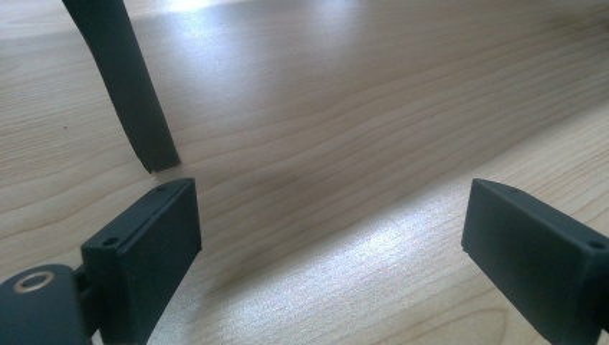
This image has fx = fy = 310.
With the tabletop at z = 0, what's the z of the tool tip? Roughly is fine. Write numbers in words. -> one inch
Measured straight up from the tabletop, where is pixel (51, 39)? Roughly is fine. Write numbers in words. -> zero inches
